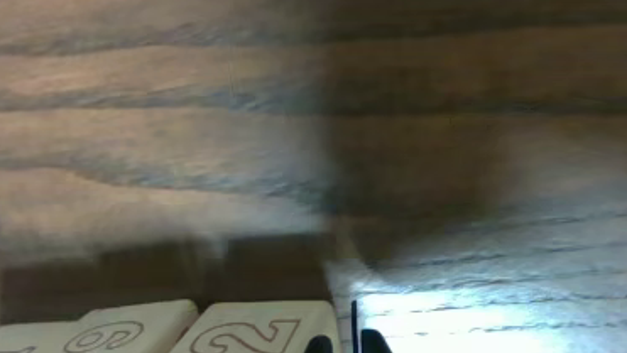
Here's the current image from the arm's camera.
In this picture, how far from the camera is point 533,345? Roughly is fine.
About 11 cm
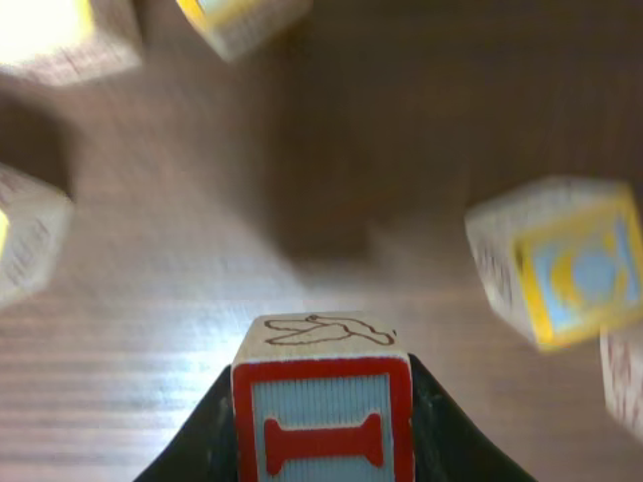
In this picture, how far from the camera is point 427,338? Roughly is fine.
About 14 cm
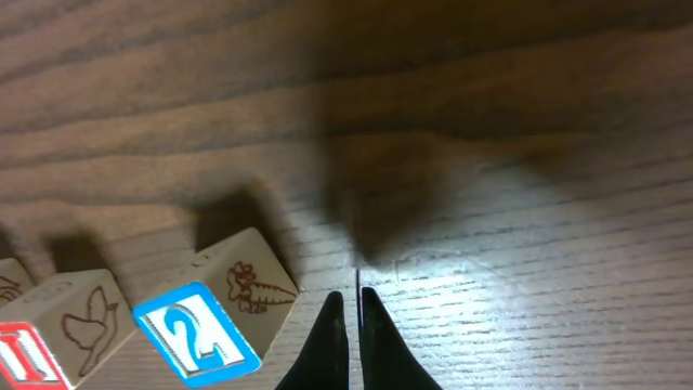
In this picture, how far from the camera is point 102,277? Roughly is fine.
About 13 cm
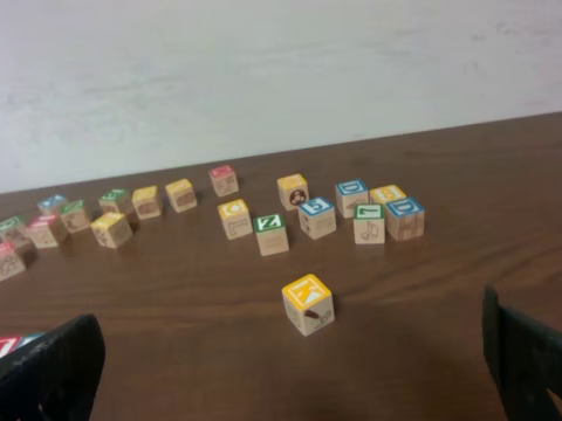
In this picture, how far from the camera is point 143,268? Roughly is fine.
About 41 cm
